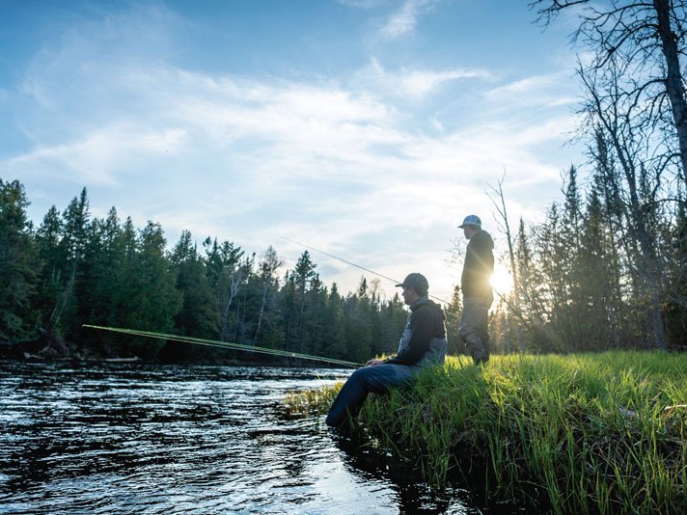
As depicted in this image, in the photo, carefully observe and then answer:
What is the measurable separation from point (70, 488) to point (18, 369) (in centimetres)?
1768

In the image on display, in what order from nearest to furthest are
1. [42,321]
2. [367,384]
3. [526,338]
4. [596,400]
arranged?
1. [596,400]
2. [367,384]
3. [526,338]
4. [42,321]

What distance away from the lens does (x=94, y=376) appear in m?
16.0

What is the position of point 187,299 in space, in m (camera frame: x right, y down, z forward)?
(-21.44, 5.77, 58.90)

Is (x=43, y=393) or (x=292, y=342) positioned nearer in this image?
(x=43, y=393)

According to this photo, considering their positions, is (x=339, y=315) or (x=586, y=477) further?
(x=339, y=315)

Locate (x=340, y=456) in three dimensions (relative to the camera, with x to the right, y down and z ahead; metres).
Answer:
(-0.05, 2.24, 4.97)

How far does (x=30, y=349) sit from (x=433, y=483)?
44.1m

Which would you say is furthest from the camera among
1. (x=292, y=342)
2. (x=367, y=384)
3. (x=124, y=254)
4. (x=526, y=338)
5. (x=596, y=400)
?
(x=292, y=342)

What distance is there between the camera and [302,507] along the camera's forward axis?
3184 mm

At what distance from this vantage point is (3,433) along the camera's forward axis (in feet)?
16.8

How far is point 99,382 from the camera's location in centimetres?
1352

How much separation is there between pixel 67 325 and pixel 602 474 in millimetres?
52156

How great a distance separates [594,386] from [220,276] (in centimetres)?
6634

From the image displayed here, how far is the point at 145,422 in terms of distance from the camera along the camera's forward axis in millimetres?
6612

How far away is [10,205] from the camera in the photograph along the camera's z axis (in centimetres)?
4685

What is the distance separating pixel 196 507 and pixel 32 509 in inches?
42.0

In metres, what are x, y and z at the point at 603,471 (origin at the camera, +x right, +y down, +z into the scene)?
(1.86, 1.55, 3.32)

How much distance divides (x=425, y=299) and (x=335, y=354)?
68041 mm

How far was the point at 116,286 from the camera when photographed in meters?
50.9

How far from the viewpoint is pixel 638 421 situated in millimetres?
3510

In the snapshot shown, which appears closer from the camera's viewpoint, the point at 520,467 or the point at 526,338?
the point at 520,467

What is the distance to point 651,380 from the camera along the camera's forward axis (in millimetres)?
5246
